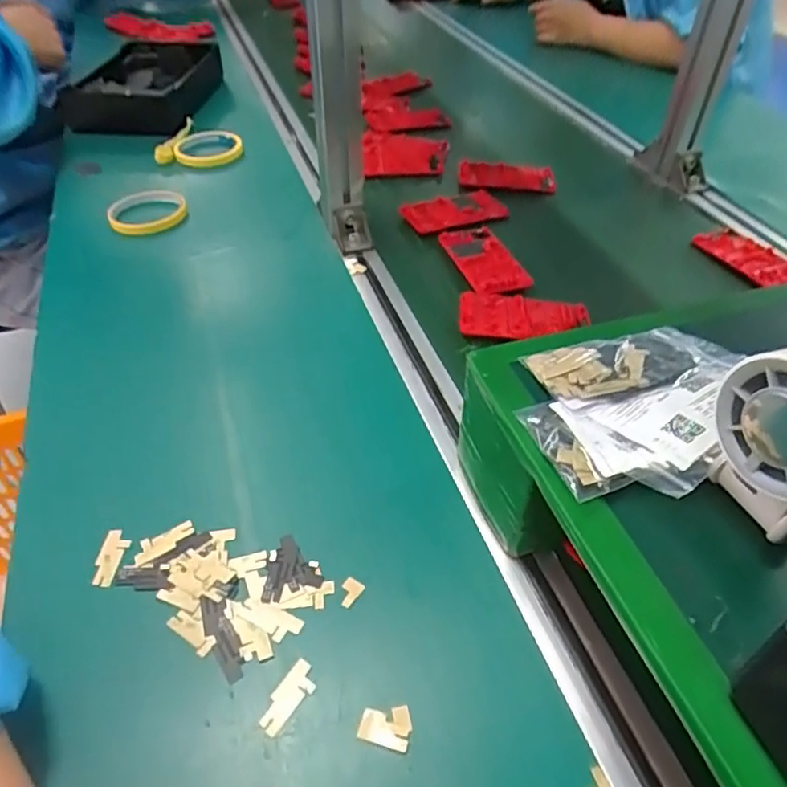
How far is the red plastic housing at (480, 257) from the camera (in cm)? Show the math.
Edges: (439, 235), (532, 285)
Physical size: about 11.2 cm
Size in the image = sqrt((532 - 439)^2 + (285 - 235)^2) = 106 px
Focal length: about 610 px
Distance = focal length * physical size / size in the image = 610 * 11.2 / 106 = 64.5 cm
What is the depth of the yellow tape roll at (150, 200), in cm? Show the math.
Edges: (107, 220), (187, 206)
Physical size: about 9.8 cm
Size in the image = sqrt((187 - 107)^2 + (220 - 206)^2) = 81 px
Distance = focal length * physical size / size in the image = 610 * 9.8 / 81 = 73.8 cm
